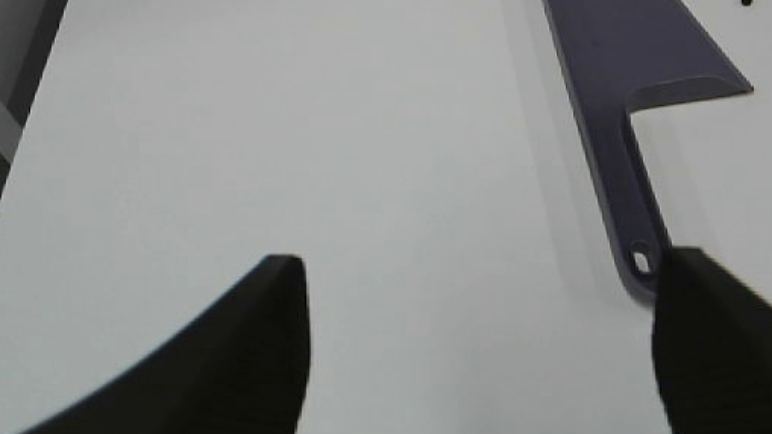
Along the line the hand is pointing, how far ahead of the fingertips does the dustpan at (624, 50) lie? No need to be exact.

0.36 metres

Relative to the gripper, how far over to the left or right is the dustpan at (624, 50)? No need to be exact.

right: 0.10 metres

